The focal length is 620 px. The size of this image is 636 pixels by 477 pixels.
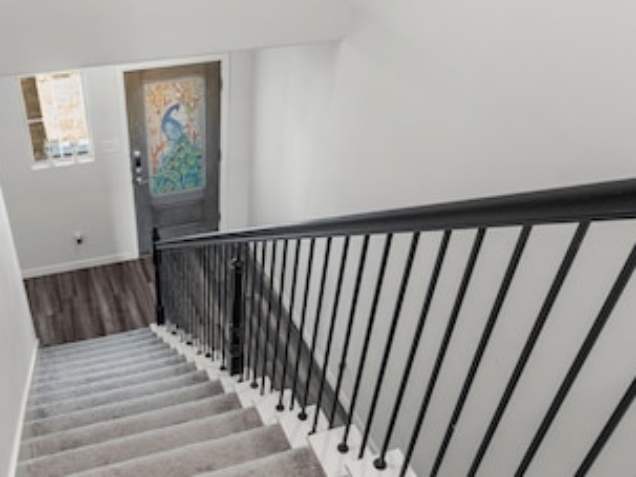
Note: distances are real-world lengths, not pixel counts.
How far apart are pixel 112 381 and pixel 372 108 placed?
2171 millimetres

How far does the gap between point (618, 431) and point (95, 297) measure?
4.59 m

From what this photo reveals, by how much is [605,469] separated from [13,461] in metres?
1.86

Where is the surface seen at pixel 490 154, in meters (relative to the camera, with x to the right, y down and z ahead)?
(0.56, -0.28, 2.28)

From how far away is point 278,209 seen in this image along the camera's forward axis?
5032 mm

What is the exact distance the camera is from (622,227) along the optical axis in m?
1.78

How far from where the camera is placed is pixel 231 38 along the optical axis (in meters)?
3.18

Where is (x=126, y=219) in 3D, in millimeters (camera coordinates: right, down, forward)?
(-1811, -174, 5648)

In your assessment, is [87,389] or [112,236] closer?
[87,389]

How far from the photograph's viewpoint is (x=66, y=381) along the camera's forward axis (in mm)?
3689

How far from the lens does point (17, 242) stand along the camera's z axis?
205 inches

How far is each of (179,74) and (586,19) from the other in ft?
12.9

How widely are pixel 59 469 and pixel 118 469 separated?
35cm

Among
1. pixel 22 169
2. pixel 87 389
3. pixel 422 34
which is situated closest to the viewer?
pixel 422 34

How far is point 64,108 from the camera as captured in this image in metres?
4.88

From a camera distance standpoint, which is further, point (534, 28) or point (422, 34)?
point (422, 34)

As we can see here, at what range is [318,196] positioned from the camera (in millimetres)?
4017

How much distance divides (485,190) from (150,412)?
70.5 inches

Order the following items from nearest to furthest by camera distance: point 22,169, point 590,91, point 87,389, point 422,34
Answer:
point 590,91, point 422,34, point 87,389, point 22,169

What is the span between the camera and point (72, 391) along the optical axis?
340 cm

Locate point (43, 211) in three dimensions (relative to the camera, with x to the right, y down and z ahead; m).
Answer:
(-2.43, -0.24, 5.18)

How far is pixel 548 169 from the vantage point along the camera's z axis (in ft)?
6.68
